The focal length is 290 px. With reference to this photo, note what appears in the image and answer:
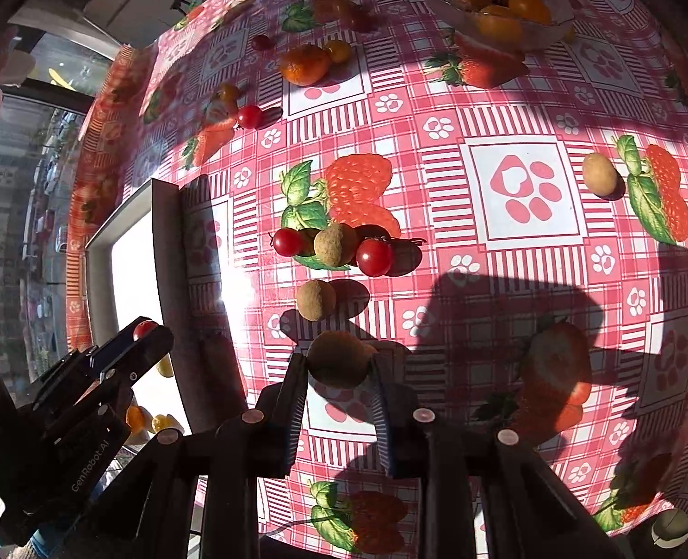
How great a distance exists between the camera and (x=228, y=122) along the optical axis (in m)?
0.226

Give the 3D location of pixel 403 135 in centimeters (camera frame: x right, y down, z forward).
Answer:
(3.9, -9.5, 16.8)

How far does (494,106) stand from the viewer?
14.5 centimetres

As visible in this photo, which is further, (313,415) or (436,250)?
(313,415)

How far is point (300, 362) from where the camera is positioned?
11.1 cm

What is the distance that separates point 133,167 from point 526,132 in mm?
442

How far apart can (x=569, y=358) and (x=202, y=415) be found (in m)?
0.283

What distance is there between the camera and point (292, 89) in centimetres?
20.2

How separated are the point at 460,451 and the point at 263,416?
0.057m

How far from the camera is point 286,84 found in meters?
0.204

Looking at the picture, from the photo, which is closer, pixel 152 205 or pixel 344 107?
pixel 344 107

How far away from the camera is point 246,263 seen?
210 millimetres

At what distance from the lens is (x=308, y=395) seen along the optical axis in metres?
0.188

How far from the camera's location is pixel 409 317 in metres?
0.165

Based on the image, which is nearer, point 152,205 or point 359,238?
point 359,238

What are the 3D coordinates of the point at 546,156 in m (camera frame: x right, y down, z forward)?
(0.128, -0.079, 0.134)

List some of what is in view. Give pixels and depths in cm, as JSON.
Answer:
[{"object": "tan longan", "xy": [339, 359], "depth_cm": 11.3}, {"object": "counter", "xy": [519, 114], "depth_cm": 13.9}]

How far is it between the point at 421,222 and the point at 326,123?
103 mm
